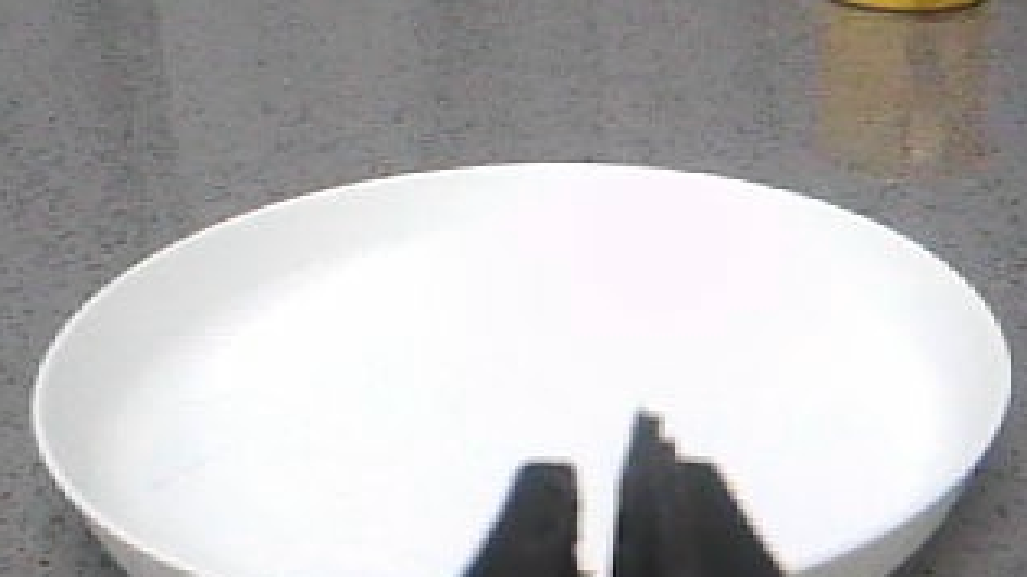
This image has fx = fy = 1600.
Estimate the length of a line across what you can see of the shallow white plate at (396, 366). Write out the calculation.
Real size ~ 17.7 cm
Edges: (50, 473), (1006, 338)
Size in the image = sqrt((1006 - 50)**2 + (473 - 338)**2) = 965 px
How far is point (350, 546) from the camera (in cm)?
28.2
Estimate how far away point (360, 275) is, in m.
0.379
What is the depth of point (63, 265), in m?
0.406
